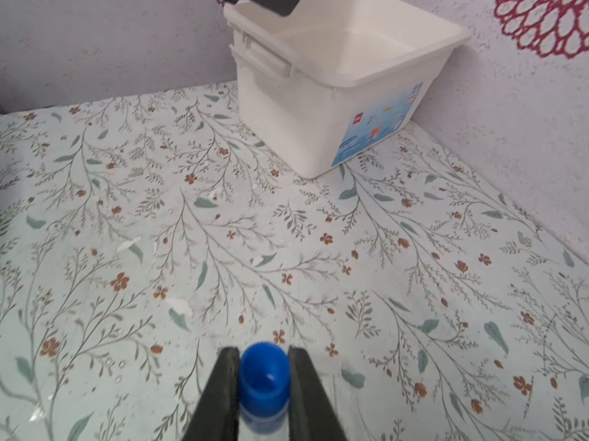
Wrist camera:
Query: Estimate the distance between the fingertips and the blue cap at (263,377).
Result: 0.3 inches
